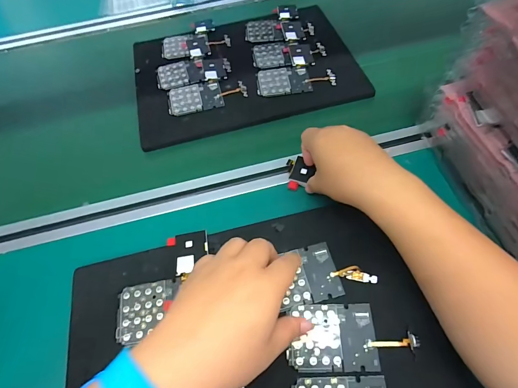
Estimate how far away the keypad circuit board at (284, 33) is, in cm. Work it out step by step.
Edges: (245, 31), (314, 31)
True size ≈ 12.0 cm
Size in pixels = 314 - 245 = 69 px
Focal length ≈ 310 px
Depth = focal length · true size / size in pixels = 310 · 12.0 / 69 = 53.9 cm
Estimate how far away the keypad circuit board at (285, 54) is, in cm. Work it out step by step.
Edges: (253, 58), (326, 51)
True size ≈ 11.9 cm
Size in pixels = √((326 - 253)² + (58 - 51)²) = 73 px
Depth = focal length · true size / size in pixels = 310 · 11.9 / 73 = 50.5 cm
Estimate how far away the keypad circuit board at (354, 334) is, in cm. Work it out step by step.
Edges: (290, 345), (419, 345)
True size ≈ 11.9 cm
Size in pixels = 419 - 290 = 129 px
Depth = focal length · true size / size in pixels = 310 · 11.9 / 129 = 28.6 cm
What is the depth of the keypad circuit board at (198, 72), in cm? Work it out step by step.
Edges: (156, 79), (230, 64)
True size ≈ 12.0 cm
Size in pixels = √((230 - 156)² + (79 - 64)²) = 76 px
Depth = focal length · true size / size in pixels = 310 · 12.0 / 76 = 48.9 cm
